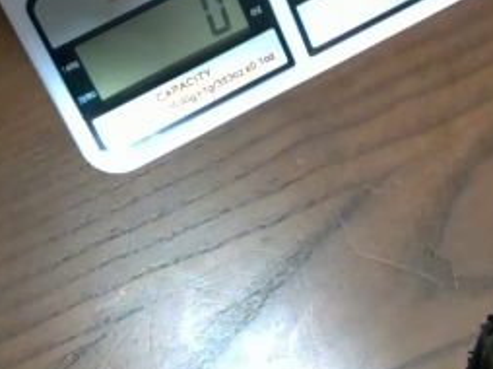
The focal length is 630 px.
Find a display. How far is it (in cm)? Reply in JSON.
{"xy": [197, 18], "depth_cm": 19.4}
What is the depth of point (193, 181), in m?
0.219
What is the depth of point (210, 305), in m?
0.225
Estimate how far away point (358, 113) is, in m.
0.224
